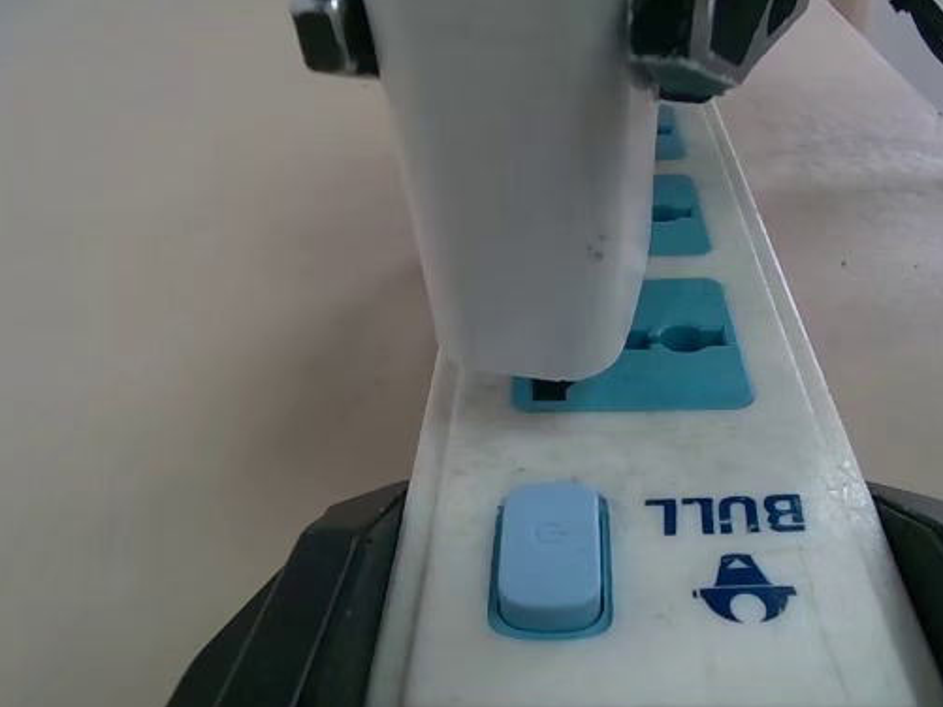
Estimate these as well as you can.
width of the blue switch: 1.2 centimeters
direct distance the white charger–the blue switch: 3.8 centimeters
